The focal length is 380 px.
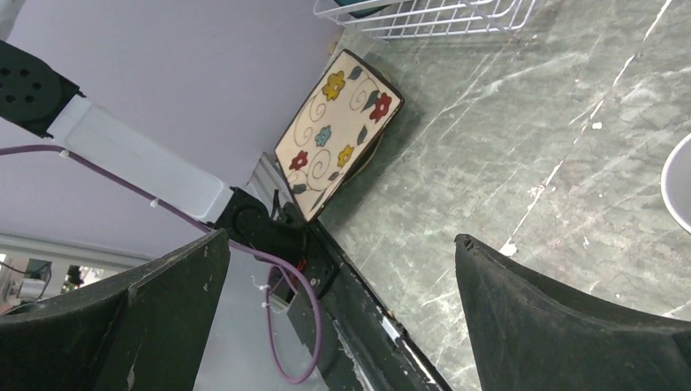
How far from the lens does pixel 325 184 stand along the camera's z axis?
0.528 metres

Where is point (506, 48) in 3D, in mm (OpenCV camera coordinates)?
(173, -157, 403)

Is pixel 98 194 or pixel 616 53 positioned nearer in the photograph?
pixel 616 53

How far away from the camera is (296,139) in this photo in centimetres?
63.1

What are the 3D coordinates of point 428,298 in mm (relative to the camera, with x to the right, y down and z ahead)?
(83, 104, 386)

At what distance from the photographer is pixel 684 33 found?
278mm

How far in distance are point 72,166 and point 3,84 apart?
35.3 cm

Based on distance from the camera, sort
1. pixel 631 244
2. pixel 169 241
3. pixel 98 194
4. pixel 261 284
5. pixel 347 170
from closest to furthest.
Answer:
pixel 631 244 < pixel 347 170 < pixel 261 284 < pixel 98 194 < pixel 169 241

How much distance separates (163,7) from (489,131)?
0.562 metres

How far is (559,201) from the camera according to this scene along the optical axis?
312mm

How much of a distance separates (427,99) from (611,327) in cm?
44.4

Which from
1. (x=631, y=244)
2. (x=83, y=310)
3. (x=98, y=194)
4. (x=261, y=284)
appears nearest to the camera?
(x=83, y=310)

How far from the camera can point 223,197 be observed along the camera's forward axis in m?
0.487

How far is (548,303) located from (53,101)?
465 millimetres

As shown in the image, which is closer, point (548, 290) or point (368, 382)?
point (548, 290)

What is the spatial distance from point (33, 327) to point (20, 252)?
31.09 inches

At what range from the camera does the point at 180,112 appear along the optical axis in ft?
2.333

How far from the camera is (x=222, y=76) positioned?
713mm

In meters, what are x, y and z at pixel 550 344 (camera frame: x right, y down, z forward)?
(0.041, 0.030, 0.075)

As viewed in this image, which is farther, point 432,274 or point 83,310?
point 432,274

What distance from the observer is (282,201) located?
69.0cm

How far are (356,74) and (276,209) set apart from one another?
0.273m

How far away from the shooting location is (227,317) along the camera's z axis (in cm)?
71.0
